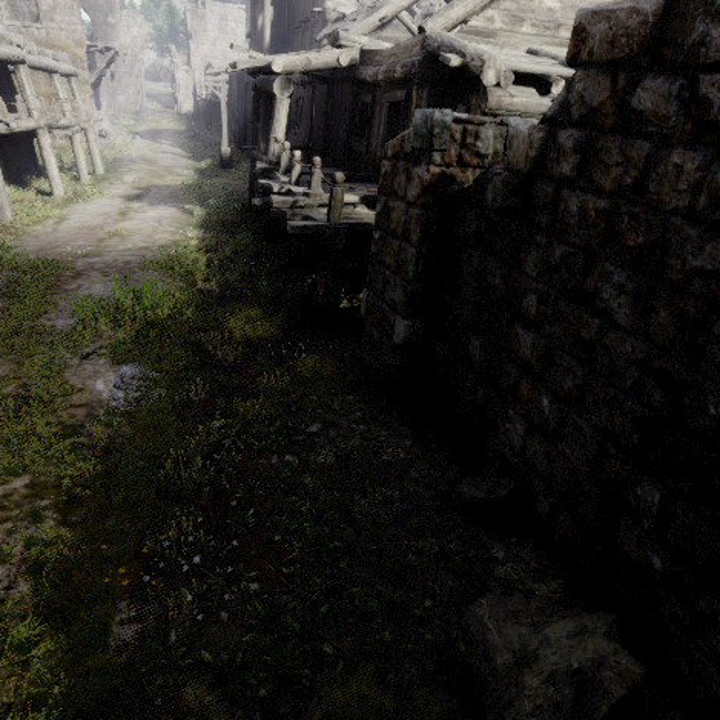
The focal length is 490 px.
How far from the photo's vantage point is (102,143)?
112 ft

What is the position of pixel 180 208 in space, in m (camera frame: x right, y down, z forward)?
(-6.49, -5.50, 17.22)

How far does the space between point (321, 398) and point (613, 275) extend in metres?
4.07

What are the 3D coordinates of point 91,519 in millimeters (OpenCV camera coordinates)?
(-2347, 1377, 4323)

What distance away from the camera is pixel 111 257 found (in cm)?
1130

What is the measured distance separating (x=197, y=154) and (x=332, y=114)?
22329mm

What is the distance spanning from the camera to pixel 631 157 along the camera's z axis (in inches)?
129

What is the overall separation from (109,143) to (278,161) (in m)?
28.1

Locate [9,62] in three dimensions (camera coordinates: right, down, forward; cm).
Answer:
(-1185, -1009, 1574)

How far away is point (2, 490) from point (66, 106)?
74.3 feet

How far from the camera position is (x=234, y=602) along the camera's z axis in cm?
387

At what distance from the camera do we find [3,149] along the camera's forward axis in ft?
63.5

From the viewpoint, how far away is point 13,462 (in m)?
4.85

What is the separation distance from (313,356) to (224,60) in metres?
57.6

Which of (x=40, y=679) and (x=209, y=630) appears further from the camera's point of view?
(x=209, y=630)

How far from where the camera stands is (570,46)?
11.8ft

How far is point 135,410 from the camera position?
575 cm

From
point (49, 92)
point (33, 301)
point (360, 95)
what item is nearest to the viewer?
point (33, 301)

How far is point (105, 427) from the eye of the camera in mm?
5493

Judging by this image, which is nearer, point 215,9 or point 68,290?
point 68,290

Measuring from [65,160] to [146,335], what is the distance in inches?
1075

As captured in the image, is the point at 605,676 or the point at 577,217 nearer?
the point at 605,676

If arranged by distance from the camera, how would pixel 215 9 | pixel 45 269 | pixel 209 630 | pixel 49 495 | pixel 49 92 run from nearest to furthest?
pixel 209 630 < pixel 49 495 < pixel 45 269 < pixel 49 92 < pixel 215 9
